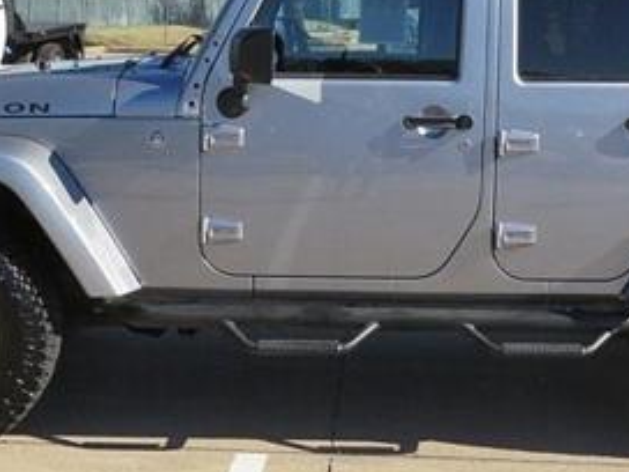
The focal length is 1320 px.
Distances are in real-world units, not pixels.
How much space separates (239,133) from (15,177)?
767 mm

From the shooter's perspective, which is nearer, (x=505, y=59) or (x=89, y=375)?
(x=505, y=59)

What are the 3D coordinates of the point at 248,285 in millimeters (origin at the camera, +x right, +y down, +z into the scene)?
(-232, 174, 4747)

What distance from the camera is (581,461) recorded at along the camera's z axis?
15.5ft

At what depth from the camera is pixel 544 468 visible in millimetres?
4678

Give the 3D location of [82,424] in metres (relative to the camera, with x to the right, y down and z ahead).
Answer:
(-0.87, 0.71, 5.14)

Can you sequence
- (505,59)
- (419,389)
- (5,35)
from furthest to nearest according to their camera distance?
1. (5,35)
2. (419,389)
3. (505,59)

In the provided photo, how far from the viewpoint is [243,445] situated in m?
4.90

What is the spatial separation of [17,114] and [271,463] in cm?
151

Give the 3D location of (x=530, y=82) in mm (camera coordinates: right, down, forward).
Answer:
(757, -537, 4552)

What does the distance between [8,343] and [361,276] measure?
1.25m

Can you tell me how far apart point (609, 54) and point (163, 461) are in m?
2.13

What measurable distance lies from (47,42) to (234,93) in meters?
10.6

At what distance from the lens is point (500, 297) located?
4.71 meters

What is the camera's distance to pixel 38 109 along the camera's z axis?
15.4 ft

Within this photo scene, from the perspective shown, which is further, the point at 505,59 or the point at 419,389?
the point at 419,389

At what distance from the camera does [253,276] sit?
15.5 ft

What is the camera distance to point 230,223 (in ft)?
15.3

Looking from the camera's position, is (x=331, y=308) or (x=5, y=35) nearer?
(x=331, y=308)

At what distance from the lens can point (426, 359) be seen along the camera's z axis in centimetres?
592

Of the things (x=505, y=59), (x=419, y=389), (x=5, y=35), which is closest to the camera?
(x=505, y=59)

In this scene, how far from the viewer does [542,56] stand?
4.57m

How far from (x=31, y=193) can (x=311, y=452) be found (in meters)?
1.35
